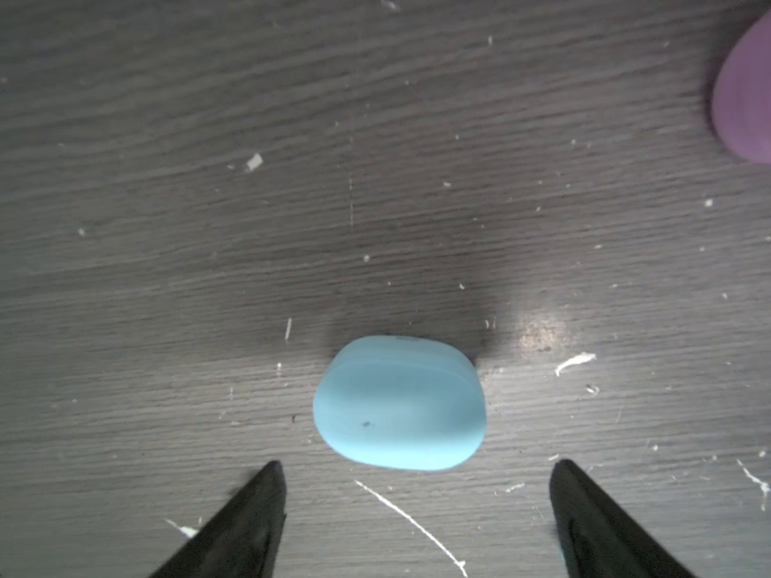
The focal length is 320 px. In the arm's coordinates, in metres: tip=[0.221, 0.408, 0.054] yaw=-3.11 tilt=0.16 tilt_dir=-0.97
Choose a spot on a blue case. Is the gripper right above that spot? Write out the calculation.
Blue case: at (399, 403)
Where the gripper would land: (430, 442)
Gap right in the image ≈ -0.010 m
Gap up in the image ≈ 0.013 m
Image right, in the arm's axes = (cos(yaw), sin(yaw)) = (cos(-3.11), sin(-3.11)) = (-1.000, -0.032)
Image up, in the arm's axes = (-sin(yaw), cos(yaw)) = (0.032, -1.000)
Move = gap right × image right + gap up × image up = -0.010 × (-1.000, -0.032) + 0.013 × (0.032, -1.000) = (0.010, -0.013) m
Target = tip + move = (0.221, 0.408) + (0.010, -0.013) = (0.231, 0.395) m
Length of the move = √(0.010² + (-0.013)²) = 0.016 m
Lined up (within 0.02 m)? 0.016 < 0.02, so yes
